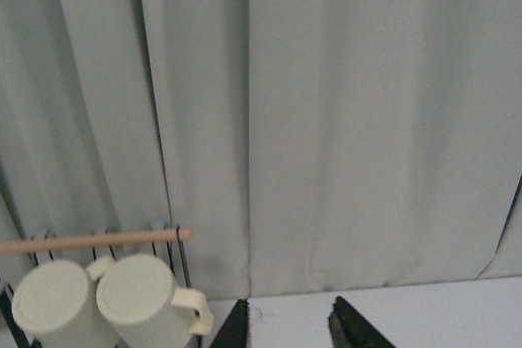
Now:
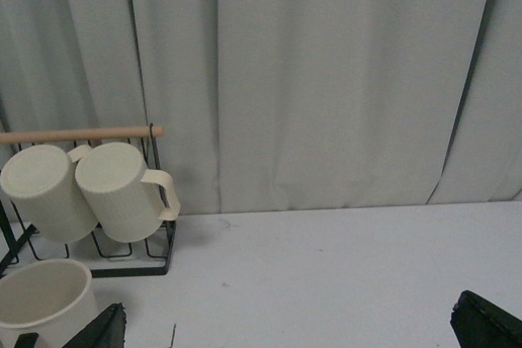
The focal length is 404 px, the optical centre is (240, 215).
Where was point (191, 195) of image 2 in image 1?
[219, 282]
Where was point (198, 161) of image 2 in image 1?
[227, 250]
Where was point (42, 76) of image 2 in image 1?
[56, 175]
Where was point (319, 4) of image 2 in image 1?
[363, 88]
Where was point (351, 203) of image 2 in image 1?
[394, 282]
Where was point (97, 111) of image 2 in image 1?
[116, 208]
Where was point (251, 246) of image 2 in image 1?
[289, 344]
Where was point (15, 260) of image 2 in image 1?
out of view
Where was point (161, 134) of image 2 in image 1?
[189, 237]
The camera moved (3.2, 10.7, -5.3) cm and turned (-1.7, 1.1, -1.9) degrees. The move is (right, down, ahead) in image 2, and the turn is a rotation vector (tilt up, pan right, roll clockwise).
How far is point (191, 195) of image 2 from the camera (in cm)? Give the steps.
Same point in image 1: (219, 282)
Lens distortion: small
Without the rotation = (219, 282) rotated by (1.7, -1.1, 1.9) degrees = (209, 269)
Shift in y = 269 - 195 = 74 px
Pixels from centre = 269 - 215 = 54 px
Depth = (focal length * move down - pixels from centre * move ahead) / shift = (404 * 10.7 - 54 * (-5.3)) / 74 = (4322.8 - (-286.2)) / 74 = 4609 / 74 = 62.3 cm
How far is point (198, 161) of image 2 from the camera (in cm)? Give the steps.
Same point in image 1: (227, 250)
Lens distortion: small
Without the rotation = (227, 250) rotated by (1.7, -1.1, 1.9) degrees = (218, 237)
Shift in y = 237 - 161 = 76 px
Pixels from centre = 237 - 215 = 22 px
Depth = (focal length * move down - pixels from centre * move ahead) / shift = (404 * 10.7 - 22 * (-5.3)) / 76 = (4322.8 - (-116.6)) / 76 = 4439.4 / 76 = 58.4 cm
